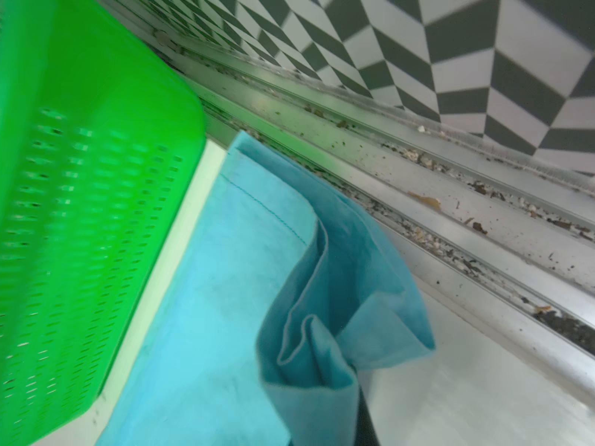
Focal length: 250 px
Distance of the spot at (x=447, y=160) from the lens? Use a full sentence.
The distance from the camera to the spot at (x=447, y=160) comes out to 14.7 cm.
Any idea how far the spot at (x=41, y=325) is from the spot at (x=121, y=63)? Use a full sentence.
The segment joining the spot at (x=41, y=325) and the spot at (x=121, y=63) has a length of 15.2 cm.
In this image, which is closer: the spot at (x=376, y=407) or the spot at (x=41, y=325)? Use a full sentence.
From the camera's viewpoint, the closer of the spot at (x=376, y=407) and the spot at (x=41, y=325) is the spot at (x=376, y=407).
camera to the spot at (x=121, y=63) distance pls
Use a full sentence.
From the viewpoint of this photo, the spot at (x=121, y=63) is 12.4 cm away.
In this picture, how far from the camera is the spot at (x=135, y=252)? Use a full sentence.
The distance from the camera to the spot at (x=135, y=252) is 18.4 cm.
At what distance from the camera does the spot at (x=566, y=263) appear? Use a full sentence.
From where the picture was taken, the spot at (x=566, y=263) is about 11.0 cm away.
